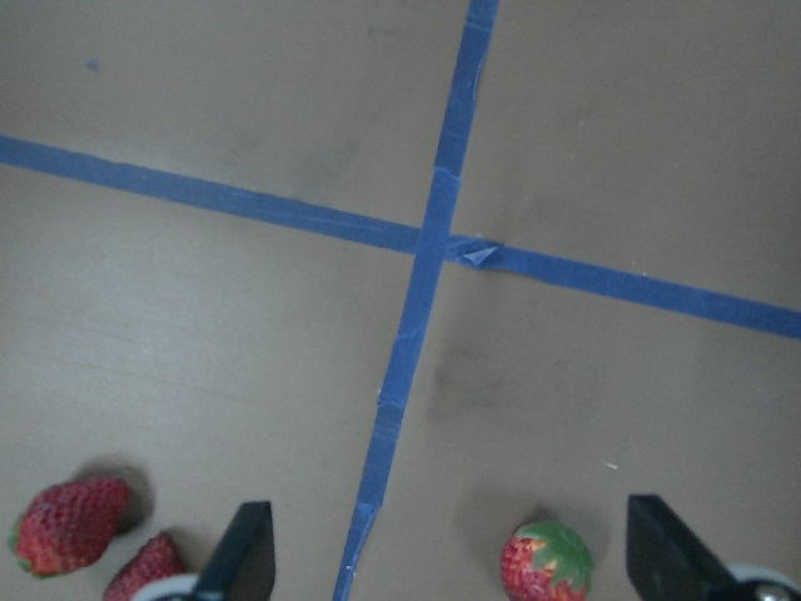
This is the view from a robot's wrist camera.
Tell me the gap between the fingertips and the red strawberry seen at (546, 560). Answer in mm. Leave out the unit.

58

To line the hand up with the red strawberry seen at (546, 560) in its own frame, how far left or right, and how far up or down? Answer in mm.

right by 36, then down by 32

